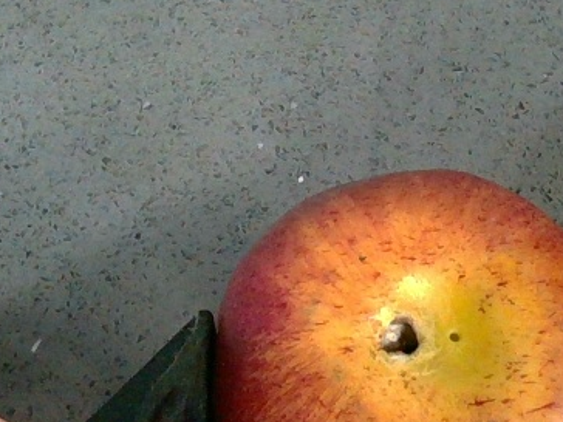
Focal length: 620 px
- Camera-to-spot at <529, 19> range?
- About 10.5 inches
- Camera-to-spot at <183, 282> range?
- About 8.6 inches
- Camera-to-spot at <232, 326> range?
- About 3.7 inches
- Camera-to-spot at <296, 404> range?
- About 3.2 inches
- Camera-to-spot at <5, 184> range?
- About 9.6 inches
- Camera-to-spot at <531, 248> range?
- About 3.4 inches
